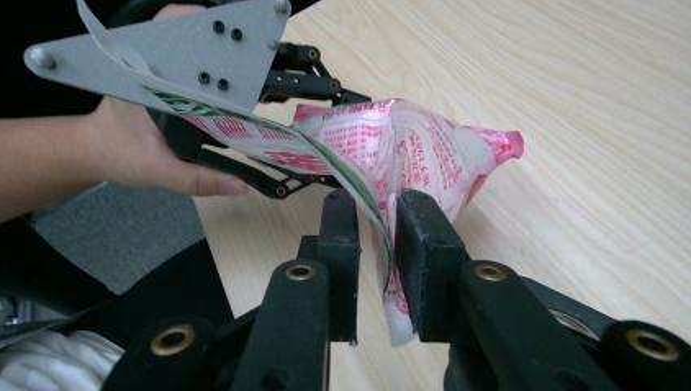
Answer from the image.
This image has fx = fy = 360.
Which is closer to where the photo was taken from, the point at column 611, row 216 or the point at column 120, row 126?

the point at column 120, row 126

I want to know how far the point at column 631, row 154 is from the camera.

27 centimetres

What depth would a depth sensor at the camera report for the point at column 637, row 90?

30 centimetres

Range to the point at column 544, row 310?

6 centimetres

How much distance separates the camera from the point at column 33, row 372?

29 centimetres

